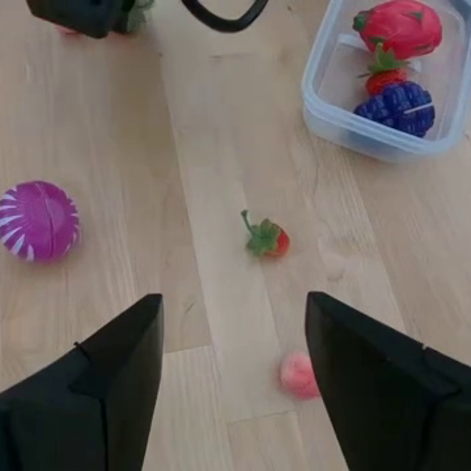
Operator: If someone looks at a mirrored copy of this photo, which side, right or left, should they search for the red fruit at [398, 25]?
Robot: left
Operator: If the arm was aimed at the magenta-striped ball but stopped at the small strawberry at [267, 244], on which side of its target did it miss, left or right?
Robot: right
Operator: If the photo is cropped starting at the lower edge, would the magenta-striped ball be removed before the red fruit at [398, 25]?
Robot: yes
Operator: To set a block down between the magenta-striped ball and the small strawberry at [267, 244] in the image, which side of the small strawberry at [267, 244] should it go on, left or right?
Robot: left
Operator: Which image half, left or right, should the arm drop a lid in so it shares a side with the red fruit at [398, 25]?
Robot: right
